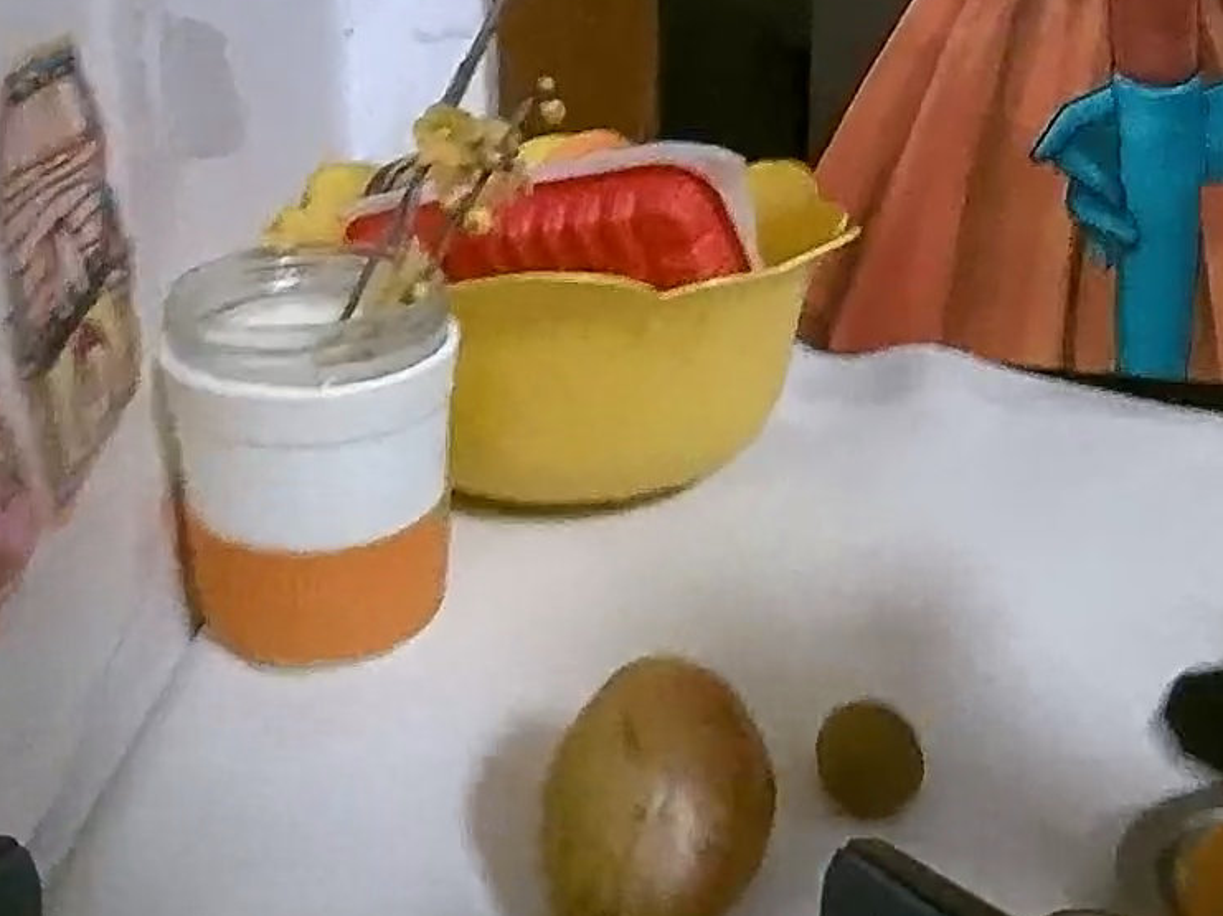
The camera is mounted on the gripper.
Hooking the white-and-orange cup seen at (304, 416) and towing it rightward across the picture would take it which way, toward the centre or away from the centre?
Toward the centre.
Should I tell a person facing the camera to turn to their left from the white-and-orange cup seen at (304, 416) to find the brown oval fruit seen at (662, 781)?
Yes.
